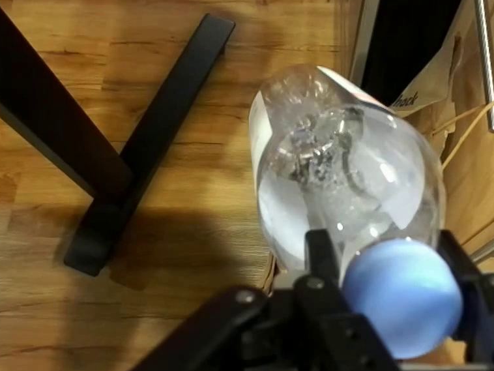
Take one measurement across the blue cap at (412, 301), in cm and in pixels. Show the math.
Physical size ≈ 3.4 cm
Edge pixels: (367, 249), (444, 338)
Size in pixels = √((444 - 367)² + (338 - 249)²) = 118 px
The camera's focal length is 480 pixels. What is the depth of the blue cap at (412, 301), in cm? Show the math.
Depth = focal length · physical size / size in pixels = 480 · 3.4 / 118 = 13.8 cm
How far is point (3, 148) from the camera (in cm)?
111.4
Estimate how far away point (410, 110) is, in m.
0.523
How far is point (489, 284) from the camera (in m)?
0.128
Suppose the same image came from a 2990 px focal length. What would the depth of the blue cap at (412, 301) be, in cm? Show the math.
Depth = focal length · physical size / size in pixels = 2990 · 3.4 / 118 = 86.2 cm
